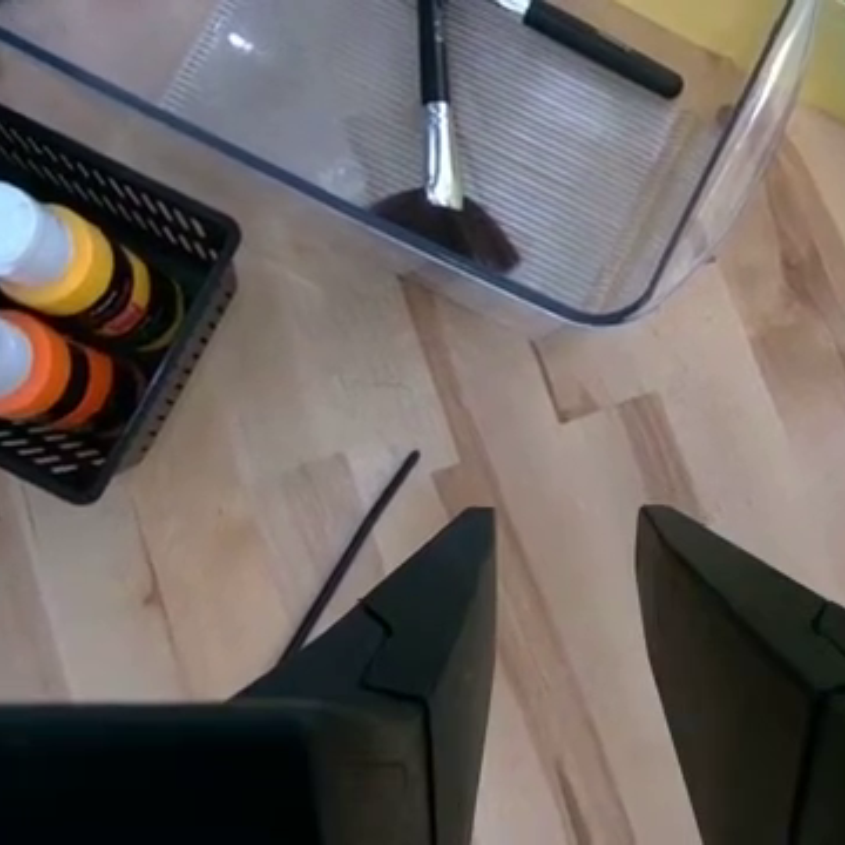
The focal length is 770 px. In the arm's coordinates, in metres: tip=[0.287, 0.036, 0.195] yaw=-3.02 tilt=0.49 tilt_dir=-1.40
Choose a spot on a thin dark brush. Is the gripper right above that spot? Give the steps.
Thin dark brush: pixel (350, 552)
Going straight down, the gripper lands at: (552, 529)
Offset right in the picture ~ -0.083 m
Offset up in the picture ~ -0.009 m
Picture right, in the arm's axes = (cos(yaw), sin(yaw)) = (cos(-3.02), sin(-3.02)) = (-0.993, -0.121)
Picture up, in the arm's axes = (-sin(yaw), cos(yaw)) = (0.121, -0.993)
Move = offset right * picture right + offset up * picture up = -0.083 * (-0.993, -0.121) + (-0.009) * (0.121, -0.993) = (0.081, 0.019) m
Goal = tip + move = (0.287, 0.036) + (0.081, 0.019) = (0.368, 0.055) m
Length of the move = sqrt(0.081**2 + 0.019**2) = 0.083 m
Lined up (within 0.02 m)? 0.083 >= 0.02, so no
